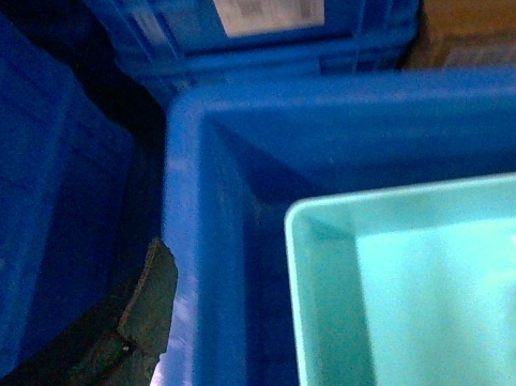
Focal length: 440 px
In this shot, the vertical image direction of the white label with respect to the tall blue crate @ (x=43, y=147) is up.
In this photo, the way the tall blue crate @ (x=43, y=147) must go, left or right, to reach the box @ (x=419, y=311) is right.
Since the white label won't move, the tall blue crate @ (x=43, y=147) must go to the right in the image to meet it.
The vertical direction in the picture that takes the box @ (x=419, y=311) to the tall blue crate @ (x=43, y=147) is up.
